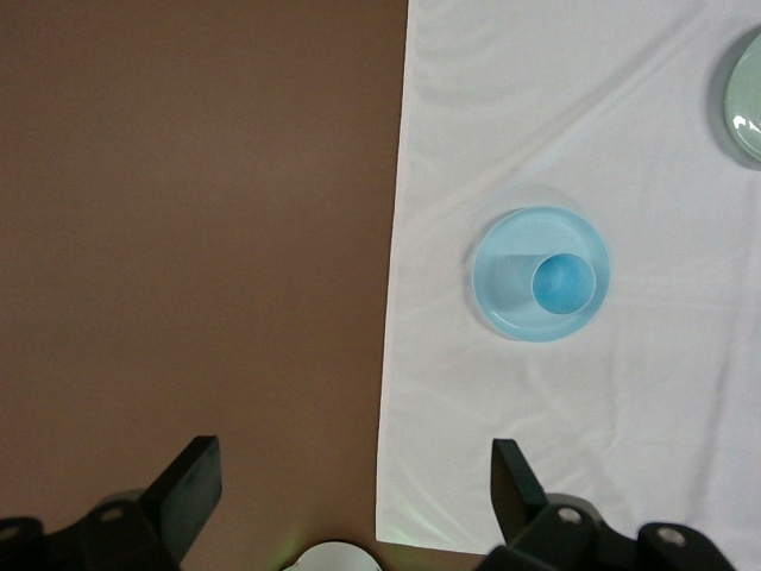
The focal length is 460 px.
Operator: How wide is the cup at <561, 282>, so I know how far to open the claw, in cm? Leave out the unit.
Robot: 7.7
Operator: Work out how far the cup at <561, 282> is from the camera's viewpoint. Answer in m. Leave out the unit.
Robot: 0.607
